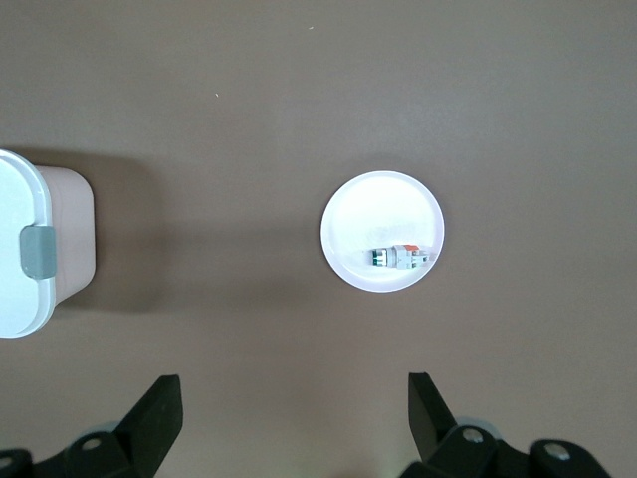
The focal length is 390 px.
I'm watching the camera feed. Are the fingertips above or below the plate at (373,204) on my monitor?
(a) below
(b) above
a
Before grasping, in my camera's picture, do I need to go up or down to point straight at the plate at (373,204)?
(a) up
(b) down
a
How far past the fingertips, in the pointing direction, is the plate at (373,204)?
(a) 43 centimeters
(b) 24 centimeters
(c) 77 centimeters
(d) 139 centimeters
a
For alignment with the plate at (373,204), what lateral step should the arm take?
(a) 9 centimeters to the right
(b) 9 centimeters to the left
a
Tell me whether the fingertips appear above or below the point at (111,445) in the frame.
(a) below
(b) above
b
